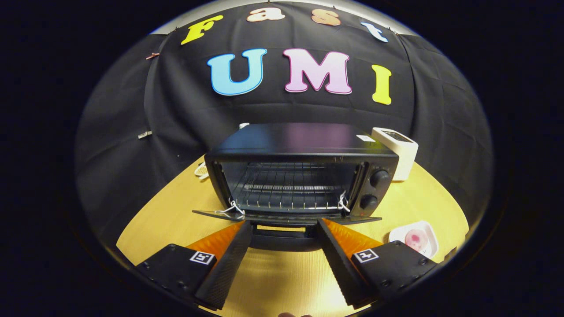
How far is the spot at pixel (268, 79) from me, looking through this camera?
Options: 244 mm | 596 mm | 382 mm
596 mm
Of the two, the spot at pixel (331, 234) and the spot at pixel (279, 119), which is closest to the camera?
Options: the spot at pixel (279, 119) | the spot at pixel (331, 234)
the spot at pixel (331, 234)
From the spot at pixel (186, 139), how far is the spot at pixel (179, 160)?
Options: 177 mm | 22 mm | 44 mm | 88 mm
177 mm
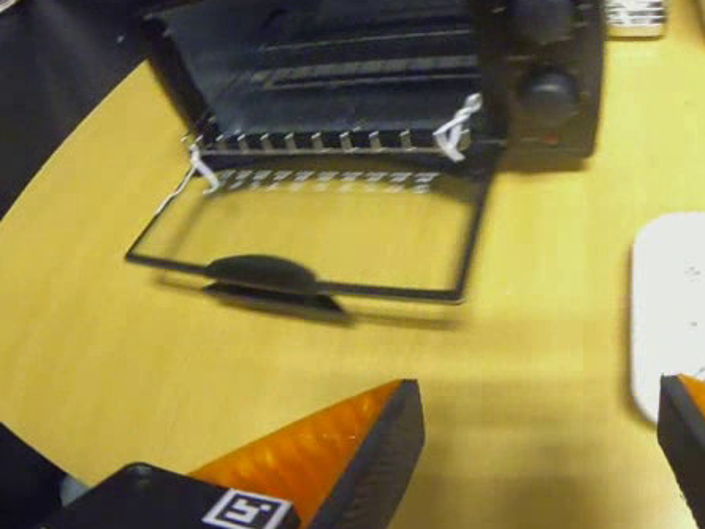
How far is the spot at pixel (637, 227) from me, looking through this camera?
Options: 602 mm | 281 mm | 1291 mm | 2766 mm
281 mm
Of the two, the spot at pixel (461, 518) and the spot at pixel (317, 268), which is closest to the camera?
Options: the spot at pixel (461, 518) | the spot at pixel (317, 268)
the spot at pixel (461, 518)
From the spot at pixel (461, 518), how far is the spot at pixel (358, 385)?
Options: 49 mm | 11 mm | 102 mm | 23 mm
102 mm
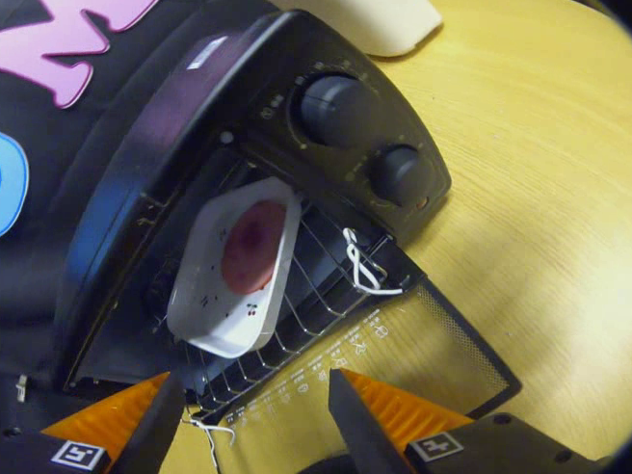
How far is the spot at pixel (144, 304) from me, looking through this camera?
Options: 303 mm | 141 mm
303 mm
Of the two, the spot at pixel (164, 400) and the spot at pixel (490, 197), which is closest to the camera?
Options: the spot at pixel (490, 197) | the spot at pixel (164, 400)
the spot at pixel (164, 400)
From the spot at pixel (490, 197), how far is the spot at pixel (256, 265)?
Options: 124 mm | 189 mm
189 mm
